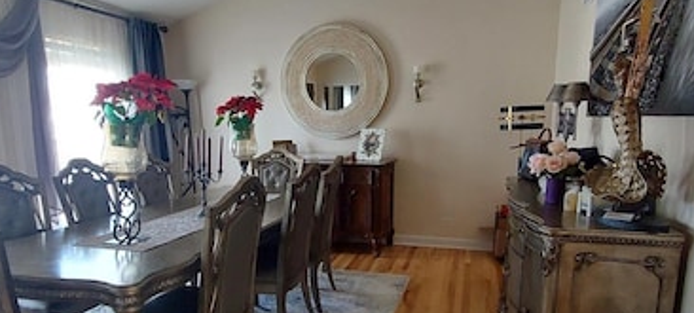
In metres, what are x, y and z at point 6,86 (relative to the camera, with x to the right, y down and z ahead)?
(-2.46, -0.50, 3.46)

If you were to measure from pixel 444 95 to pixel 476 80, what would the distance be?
0.99ft

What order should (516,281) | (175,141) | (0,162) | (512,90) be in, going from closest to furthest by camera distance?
(516,281) < (0,162) < (512,90) < (175,141)

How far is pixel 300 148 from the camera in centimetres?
484

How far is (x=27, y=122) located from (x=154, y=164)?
1148 millimetres

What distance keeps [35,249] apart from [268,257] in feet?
3.85

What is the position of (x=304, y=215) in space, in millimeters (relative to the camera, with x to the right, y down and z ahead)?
(-239, 330, 2615)

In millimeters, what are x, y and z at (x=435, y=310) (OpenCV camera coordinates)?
(570, 1006, 3061)

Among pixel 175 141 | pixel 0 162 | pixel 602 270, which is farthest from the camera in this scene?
pixel 175 141

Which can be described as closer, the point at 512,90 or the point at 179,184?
the point at 512,90

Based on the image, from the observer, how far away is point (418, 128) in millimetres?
4507

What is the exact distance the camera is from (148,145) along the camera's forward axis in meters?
4.83

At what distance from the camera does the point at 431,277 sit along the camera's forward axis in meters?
3.68

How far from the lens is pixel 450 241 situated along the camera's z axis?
178 inches

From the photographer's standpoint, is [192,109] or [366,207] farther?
[192,109]

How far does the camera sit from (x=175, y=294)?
2.11 meters

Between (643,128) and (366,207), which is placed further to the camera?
(366,207)

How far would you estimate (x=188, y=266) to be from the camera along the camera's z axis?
5.83ft

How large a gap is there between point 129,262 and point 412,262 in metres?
2.73

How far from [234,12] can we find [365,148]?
193cm

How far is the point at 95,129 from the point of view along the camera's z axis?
426cm

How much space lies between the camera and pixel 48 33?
3.88 meters

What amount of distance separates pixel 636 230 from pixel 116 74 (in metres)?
4.41
